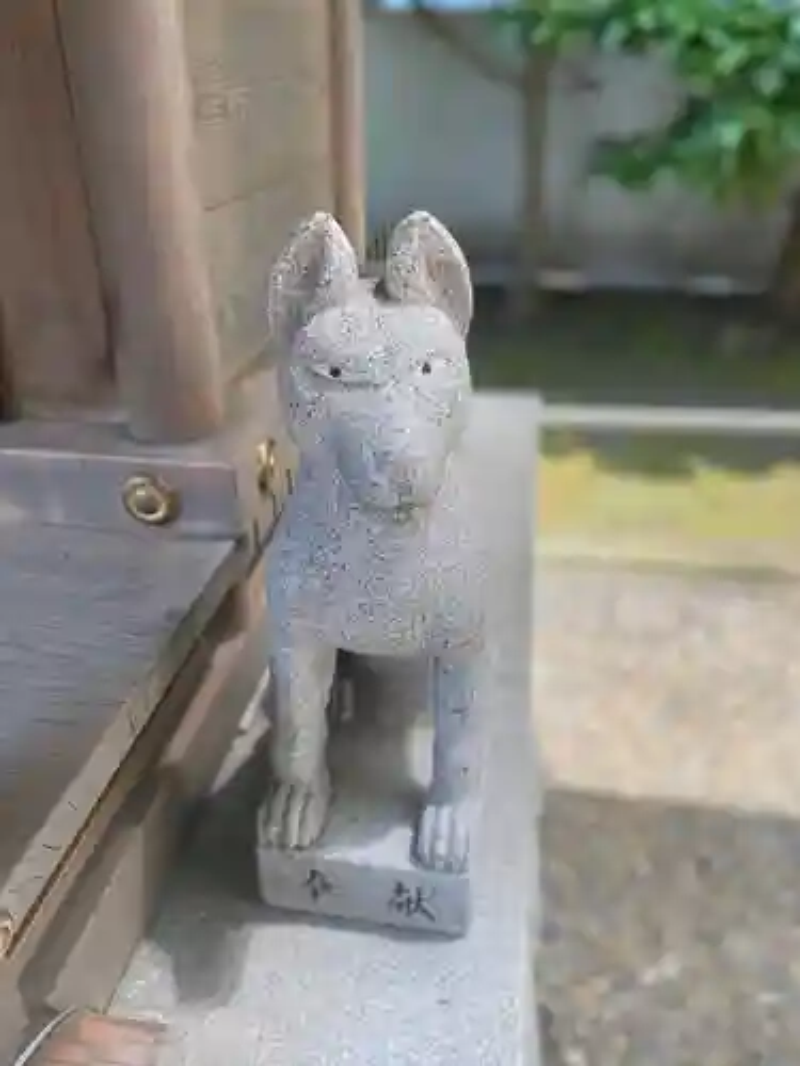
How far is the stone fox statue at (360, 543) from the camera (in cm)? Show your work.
Opposite edges: (426, 212), (422, 867)
Real size ≈ 30.2 cm
Size in the image = √((426 − 422)² + (867 − 212)²) = 655 px
Focal length ≈ 1240 px
Depth = focal length × real size / size in the image = 1240 × 30.2 / 655 = 57.2 cm
